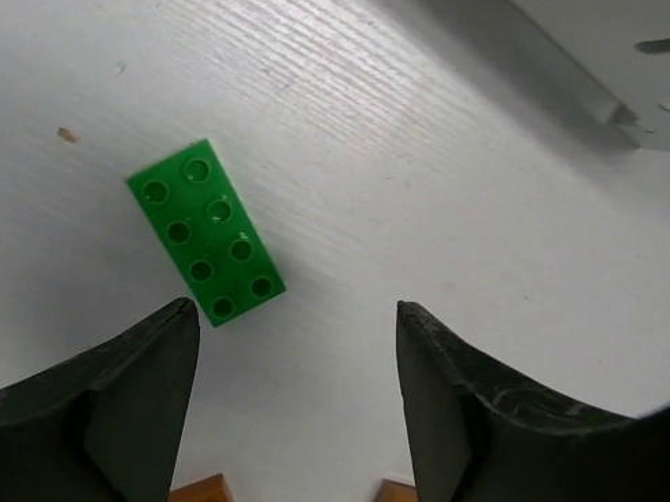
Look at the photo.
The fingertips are 0.062 m off the table.
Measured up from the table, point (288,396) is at 0.000 m.
